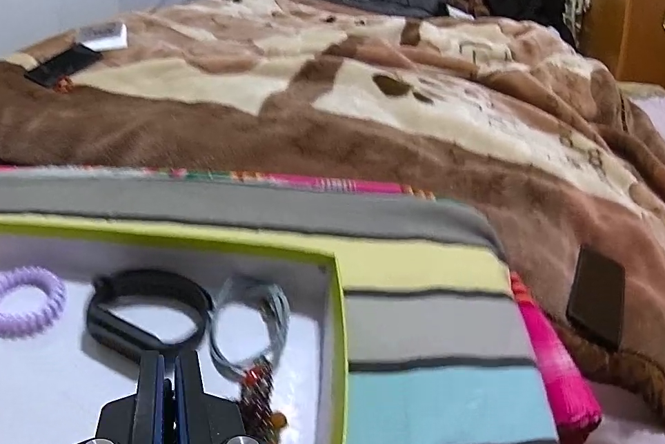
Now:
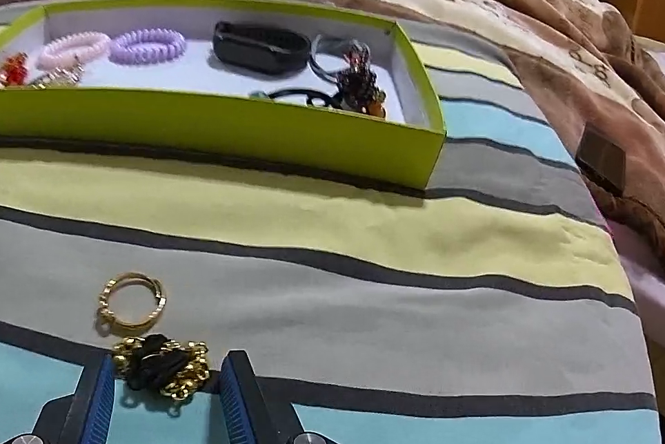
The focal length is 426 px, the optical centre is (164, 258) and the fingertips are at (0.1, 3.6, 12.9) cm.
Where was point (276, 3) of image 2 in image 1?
[181, 232]
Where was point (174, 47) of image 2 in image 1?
[49, 307]
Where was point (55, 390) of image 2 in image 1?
out of view
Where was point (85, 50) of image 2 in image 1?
out of view
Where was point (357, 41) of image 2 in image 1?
[278, 288]
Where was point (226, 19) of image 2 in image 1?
[112, 268]
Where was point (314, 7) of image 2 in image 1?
[228, 232]
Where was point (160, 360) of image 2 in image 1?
out of view
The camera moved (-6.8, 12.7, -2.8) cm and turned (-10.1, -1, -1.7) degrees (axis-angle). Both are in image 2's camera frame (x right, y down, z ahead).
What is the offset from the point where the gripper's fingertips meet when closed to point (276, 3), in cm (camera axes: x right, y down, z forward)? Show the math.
Same point in image 1: (181, 232)
Lens distortion: too large to triangulate
Depth ≈ 25.3 cm
Right of the camera ≈ 7.9 cm
Down from the camera ≈ -17.9 cm
Offset = (right, down, depth) − fingertips = (7.9, -17.9, 25.3) − (0.1, 3.6, 12.9) = (7.8, -21.5, 12.4) cm
Between the fingers? no
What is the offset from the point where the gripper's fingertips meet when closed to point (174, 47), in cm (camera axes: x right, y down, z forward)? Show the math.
Same point in image 1: (49, 307)
Lens distortion: too large to triangulate
Depth ≈ 25.7 cm
Right of the camera ≈ 0.6 cm
Down from the camera ≈ -13.9 cm
Offset = (right, down, depth) − fingertips = (0.6, -13.9, 25.7) − (0.1, 3.6, 12.9) = (0.5, -17.5, 12.8) cm
Between the fingers? no
